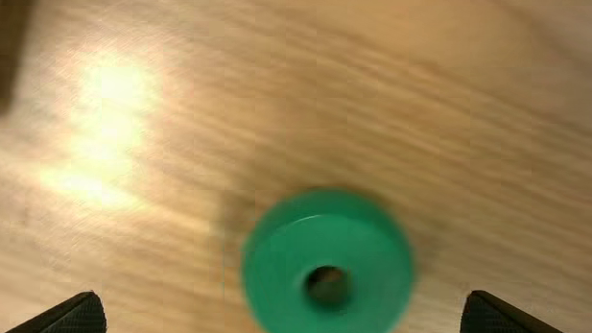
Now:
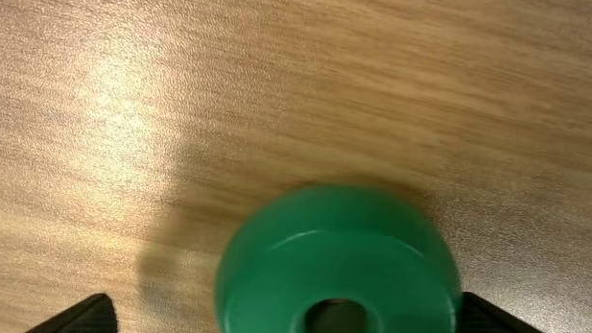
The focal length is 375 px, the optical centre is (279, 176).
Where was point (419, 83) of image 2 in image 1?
[390, 127]
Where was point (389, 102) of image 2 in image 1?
[369, 137]
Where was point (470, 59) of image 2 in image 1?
[422, 116]
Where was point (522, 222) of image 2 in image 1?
[452, 229]
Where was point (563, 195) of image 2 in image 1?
[479, 213]
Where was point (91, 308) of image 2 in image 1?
on the gripper
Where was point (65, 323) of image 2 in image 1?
on the gripper
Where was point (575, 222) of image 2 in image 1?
[486, 233]
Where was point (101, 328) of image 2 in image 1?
on the gripper
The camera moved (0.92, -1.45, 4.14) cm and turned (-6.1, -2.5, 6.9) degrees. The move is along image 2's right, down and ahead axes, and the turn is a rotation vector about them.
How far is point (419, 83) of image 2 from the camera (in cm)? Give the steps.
Same point in image 1: (390, 127)
Lens distortion: small
Without the rotation = (390, 127) rotated by (6.1, 2.5, -6.9) degrees = (401, 70)
Shift in x = 401 − 419 = -18 px
Pixels from centre = 401 − 279 = 122 px
Depth = (focal length × move right − pixels from centre × move ahead) ÷ shift = (375 × 0.92 − 122 × 4.14) ÷ (-18) = (345 − 505.08) ÷ (-18) = -160.08 ÷ (-18) = 8.9 cm
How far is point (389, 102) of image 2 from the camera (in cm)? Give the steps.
Same point in image 1: (369, 137)
Lens distortion: small
Without the rotation = (369, 137) rotated by (6.1, 2.5, -6.9) degrees = (380, 83)
Shift in y = 83 − 102 = -19 px
Pixels from centre = 83 − 176 = -93 px
Depth = (focal length × move down − pixels from centre × move ahead) ÷ shift = (375 × (-1.45) − (-93) × 4.14) ÷ (-19) = (-543.75 − (-385.02)) ÷ (-19) = -158.73 ÷ (-19) = 8.4 cm
